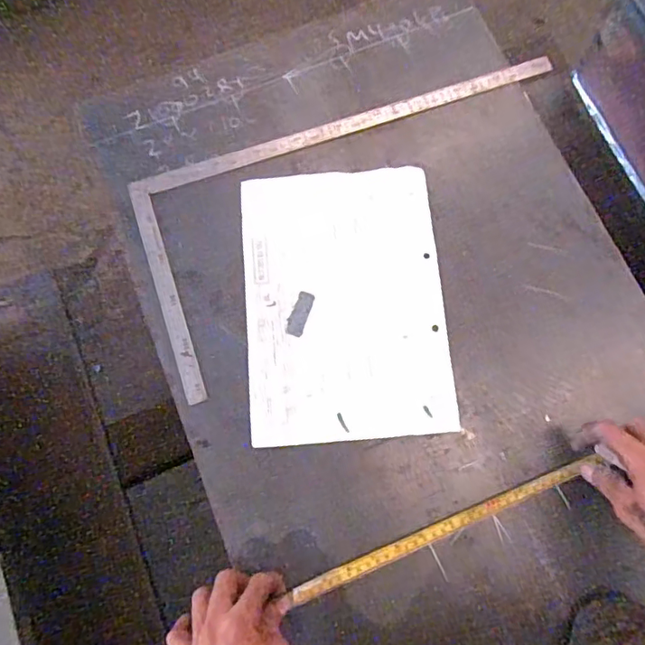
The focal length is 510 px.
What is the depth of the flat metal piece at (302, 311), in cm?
55.0
